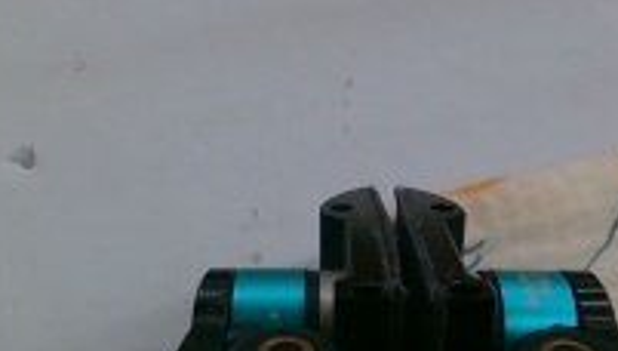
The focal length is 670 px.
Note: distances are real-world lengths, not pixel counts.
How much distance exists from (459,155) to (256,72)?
2.33 inches

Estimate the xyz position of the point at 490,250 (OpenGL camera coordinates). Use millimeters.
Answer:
(42, -17, -152)

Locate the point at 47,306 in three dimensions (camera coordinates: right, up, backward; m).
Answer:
(-0.052, -0.026, -0.132)

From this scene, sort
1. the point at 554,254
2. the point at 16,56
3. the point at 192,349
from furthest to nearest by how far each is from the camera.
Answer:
the point at 16,56
the point at 554,254
the point at 192,349

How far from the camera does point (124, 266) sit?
0.461 ft

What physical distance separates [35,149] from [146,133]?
26mm

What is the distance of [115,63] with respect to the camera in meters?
0.180

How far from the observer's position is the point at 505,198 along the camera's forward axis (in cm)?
16.3

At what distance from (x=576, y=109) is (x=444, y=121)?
0.136ft

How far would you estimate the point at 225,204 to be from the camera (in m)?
0.154

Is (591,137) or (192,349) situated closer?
(192,349)

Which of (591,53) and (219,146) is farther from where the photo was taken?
(591,53)

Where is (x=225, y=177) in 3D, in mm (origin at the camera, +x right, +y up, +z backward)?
(-20, -1, -159)

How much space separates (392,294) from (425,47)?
5.30 inches

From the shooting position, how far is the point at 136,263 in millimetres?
141

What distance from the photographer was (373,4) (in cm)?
21.2

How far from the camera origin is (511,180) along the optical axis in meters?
0.168

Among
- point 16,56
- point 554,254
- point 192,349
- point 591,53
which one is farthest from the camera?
point 591,53

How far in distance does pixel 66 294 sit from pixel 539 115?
0.432ft

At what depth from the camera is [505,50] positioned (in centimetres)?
20.4

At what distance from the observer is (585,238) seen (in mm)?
161

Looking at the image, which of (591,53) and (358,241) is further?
(591,53)

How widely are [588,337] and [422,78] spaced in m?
0.127
